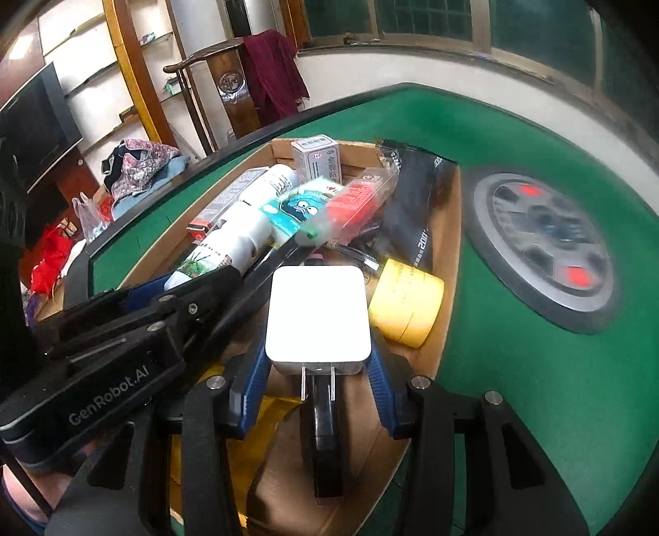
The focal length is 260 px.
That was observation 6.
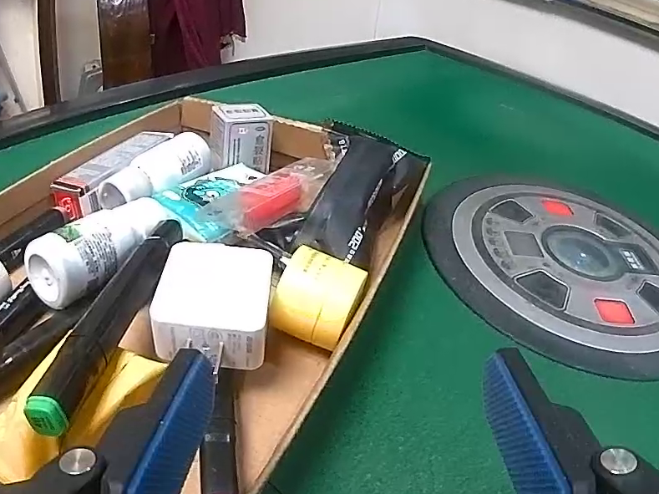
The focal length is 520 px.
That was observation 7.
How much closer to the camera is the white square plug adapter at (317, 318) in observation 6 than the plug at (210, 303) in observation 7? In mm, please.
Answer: 79 millimetres.
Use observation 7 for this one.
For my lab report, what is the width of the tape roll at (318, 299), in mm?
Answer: 34 millimetres.
